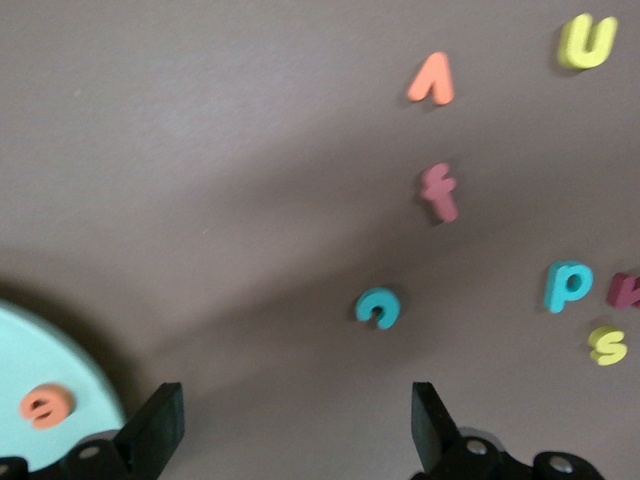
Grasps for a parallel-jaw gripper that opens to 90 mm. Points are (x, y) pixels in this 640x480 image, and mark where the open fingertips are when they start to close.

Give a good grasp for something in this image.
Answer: [[428, 145], [447, 236]]

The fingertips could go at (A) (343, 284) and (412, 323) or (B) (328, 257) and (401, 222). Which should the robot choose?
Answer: A

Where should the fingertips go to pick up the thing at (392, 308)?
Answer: [[341, 323], [410, 288]]

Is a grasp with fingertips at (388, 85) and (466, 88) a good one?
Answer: Yes

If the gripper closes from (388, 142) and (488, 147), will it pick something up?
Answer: No

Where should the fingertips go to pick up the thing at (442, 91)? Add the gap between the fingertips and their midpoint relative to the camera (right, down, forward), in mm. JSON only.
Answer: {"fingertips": [[415, 39], [443, 125]], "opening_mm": 46, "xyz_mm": [56, -85, 204]}

